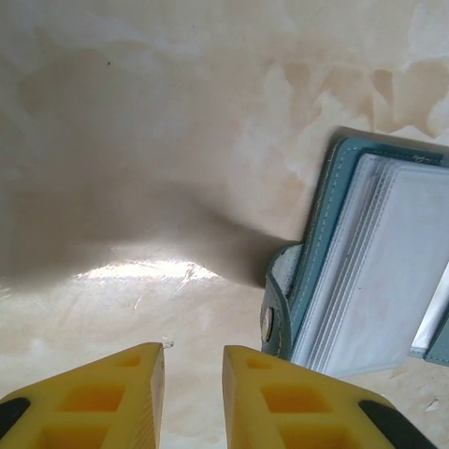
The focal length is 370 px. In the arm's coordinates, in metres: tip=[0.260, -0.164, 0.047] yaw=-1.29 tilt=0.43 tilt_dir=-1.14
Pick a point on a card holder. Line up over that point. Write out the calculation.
Card holder: at (345, 346)
Going straight down, the gripper lands at: (150, 292)
Offset right in the picture ~ 0.080 m
Offset up in the picture ~ -0.038 m
Picture right, in the arm's axes = (cos(yaw), sin(yaw)) = (cos(-1.29), sin(-1.29)) = (0.277, -0.961)
Picture up, in the arm's axes = (-sin(yaw), cos(yaw)) = (0.961, 0.277)
Move = offset right * picture right + offset up * picture up = 0.080 * (0.277, -0.961) + (-0.038) * (0.961, 0.277) = (-0.014, -0.087) m
Target = tip + move = (0.260, -0.164) + (-0.014, -0.087) = (0.246, -0.251) m
Distance to move = sqrt((-0.014)**2 + (-0.087)**2) = 0.088 m
Lined up already (within 0.02 m)? 0.088 >= 0.02, so no
